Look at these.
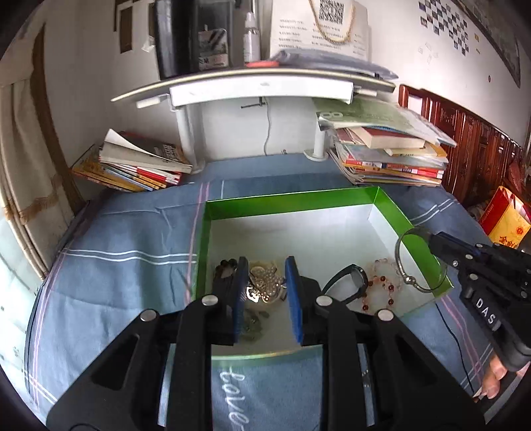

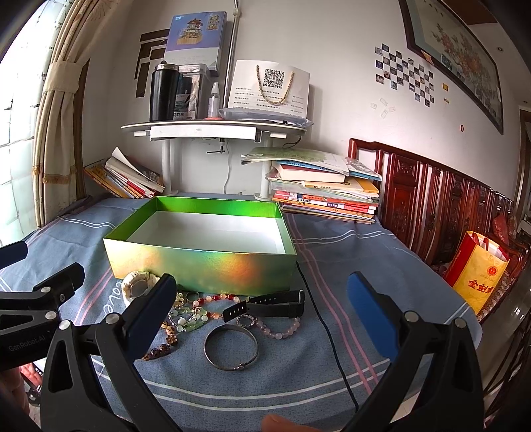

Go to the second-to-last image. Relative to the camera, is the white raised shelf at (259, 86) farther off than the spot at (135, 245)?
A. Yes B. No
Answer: B
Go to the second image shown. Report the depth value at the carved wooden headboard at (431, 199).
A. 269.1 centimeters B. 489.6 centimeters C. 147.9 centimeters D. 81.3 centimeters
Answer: D
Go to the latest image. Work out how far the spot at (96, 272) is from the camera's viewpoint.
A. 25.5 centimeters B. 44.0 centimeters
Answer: A
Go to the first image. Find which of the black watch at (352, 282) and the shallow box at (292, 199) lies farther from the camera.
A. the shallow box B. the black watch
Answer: A
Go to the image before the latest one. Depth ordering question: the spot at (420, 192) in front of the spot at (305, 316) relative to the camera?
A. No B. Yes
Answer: A
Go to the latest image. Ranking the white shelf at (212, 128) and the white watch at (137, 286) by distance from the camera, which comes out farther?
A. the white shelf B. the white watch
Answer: A
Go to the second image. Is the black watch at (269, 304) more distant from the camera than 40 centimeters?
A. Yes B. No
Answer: B
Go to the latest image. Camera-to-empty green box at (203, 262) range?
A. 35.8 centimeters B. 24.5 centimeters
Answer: B
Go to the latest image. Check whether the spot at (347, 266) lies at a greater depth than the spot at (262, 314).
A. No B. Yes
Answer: B
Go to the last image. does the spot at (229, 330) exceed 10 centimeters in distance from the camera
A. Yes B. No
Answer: A
